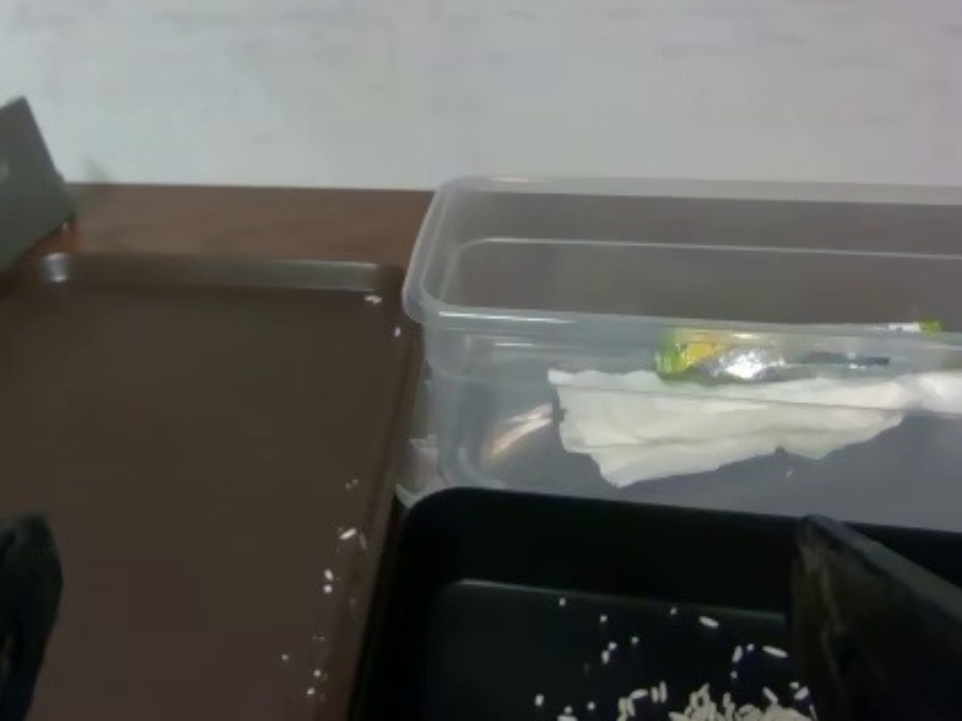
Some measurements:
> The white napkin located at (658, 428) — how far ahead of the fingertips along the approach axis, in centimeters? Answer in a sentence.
The fingertips would draw level with the white napkin located at (658, 428) after a forward move of 20.2 centimeters.
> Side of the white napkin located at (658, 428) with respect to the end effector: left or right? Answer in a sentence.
To grasp the white napkin located at (658, 428), the jaws have to slide right.
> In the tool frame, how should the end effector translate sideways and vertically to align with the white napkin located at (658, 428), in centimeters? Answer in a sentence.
Aligning the claw with the white napkin located at (658, 428) in the end effector's frame takes 10.7 centimeters to the right and 11.2 centimeters down.
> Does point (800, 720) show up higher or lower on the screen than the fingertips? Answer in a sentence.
Point (800, 720) is lower in the picture.
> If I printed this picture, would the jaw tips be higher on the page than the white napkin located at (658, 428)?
No.
